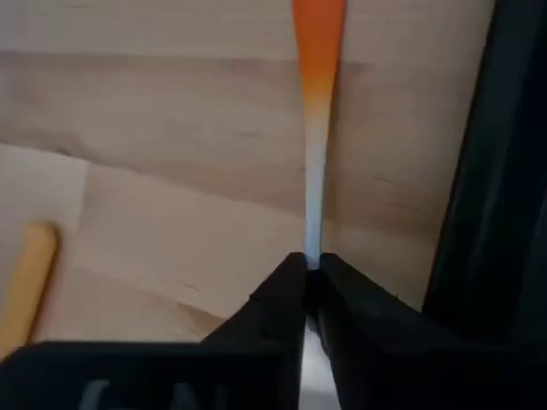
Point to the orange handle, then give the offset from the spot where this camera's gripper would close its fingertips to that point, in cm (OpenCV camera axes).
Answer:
(317, 46), offset (0.0, -7.1, 0.8)

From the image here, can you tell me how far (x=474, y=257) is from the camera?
0.078 m

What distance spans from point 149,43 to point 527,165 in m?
0.142

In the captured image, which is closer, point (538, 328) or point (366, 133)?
point (538, 328)

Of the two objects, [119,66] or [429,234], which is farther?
[119,66]

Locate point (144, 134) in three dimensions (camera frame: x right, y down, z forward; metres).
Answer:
(-0.052, -0.028, 0.152)

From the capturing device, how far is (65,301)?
0.544 ft

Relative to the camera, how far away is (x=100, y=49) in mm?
165

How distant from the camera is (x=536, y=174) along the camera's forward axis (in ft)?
0.252

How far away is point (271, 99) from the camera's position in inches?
5.01

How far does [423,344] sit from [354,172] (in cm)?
6.3

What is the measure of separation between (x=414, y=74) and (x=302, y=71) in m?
0.034

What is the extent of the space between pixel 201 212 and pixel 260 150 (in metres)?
0.032

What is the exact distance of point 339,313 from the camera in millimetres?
82

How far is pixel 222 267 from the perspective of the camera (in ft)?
0.433

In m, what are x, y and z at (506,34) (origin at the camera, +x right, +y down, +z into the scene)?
(0.051, -0.037, 0.079)

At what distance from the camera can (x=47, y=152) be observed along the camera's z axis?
177 mm

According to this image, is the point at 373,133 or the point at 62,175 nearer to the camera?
the point at 373,133
